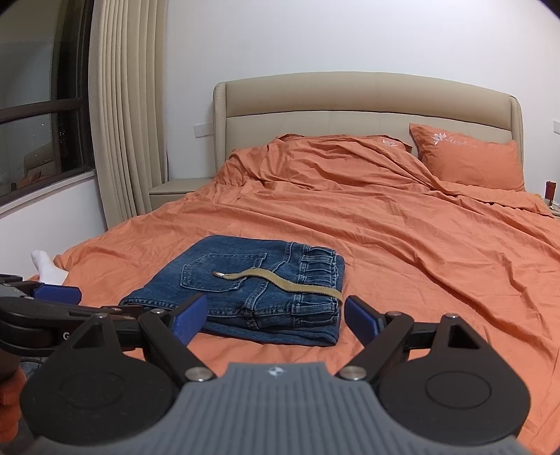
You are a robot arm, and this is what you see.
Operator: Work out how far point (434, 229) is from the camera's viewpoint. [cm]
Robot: It's about 59.1 cm away.
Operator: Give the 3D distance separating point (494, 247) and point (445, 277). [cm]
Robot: Somewhere around 24.1 cm.
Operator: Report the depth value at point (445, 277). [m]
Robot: Close to 0.420 m.
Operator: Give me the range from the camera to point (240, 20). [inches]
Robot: Roughly 51.3 in from the viewpoint.
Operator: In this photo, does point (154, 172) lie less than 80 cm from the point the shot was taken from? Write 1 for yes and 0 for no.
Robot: 0
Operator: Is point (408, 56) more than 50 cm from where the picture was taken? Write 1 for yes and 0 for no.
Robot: 1
